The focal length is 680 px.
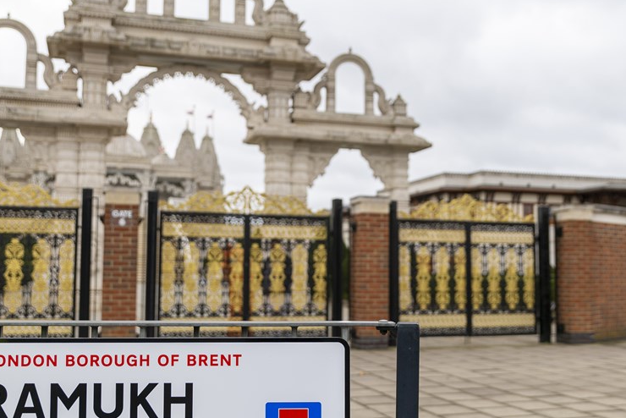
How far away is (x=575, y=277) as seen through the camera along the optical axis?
41.0 ft

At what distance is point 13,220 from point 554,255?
952 centimetres

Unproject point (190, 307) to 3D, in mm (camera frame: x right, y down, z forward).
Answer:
(-1980, 1602, 11102)

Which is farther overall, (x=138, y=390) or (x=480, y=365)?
(x=480, y=365)

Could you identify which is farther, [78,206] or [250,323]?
[78,206]

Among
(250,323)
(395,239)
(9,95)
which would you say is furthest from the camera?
(9,95)

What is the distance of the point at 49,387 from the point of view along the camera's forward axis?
2292 millimetres

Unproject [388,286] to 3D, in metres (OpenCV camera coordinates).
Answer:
(1.32, 1.35, 11.88)

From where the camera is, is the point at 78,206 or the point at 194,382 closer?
the point at 194,382

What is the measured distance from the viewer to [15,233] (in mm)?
10656

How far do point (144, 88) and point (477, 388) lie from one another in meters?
16.8

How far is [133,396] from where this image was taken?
90.9 inches

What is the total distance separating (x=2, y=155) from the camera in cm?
3803

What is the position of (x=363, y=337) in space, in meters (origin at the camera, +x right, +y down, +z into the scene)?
(0.87, 2.22, 11.77)

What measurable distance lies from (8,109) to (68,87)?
1.95 m

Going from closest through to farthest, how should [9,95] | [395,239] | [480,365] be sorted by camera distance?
1. [480,365]
2. [395,239]
3. [9,95]

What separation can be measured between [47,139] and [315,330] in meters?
13.3

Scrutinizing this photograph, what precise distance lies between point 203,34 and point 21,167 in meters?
17.3

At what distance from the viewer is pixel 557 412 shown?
6456 millimetres

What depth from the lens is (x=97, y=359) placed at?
2.31 m

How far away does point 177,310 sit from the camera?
11035mm

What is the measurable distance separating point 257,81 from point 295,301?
13.1 m

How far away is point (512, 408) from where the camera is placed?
6.65m
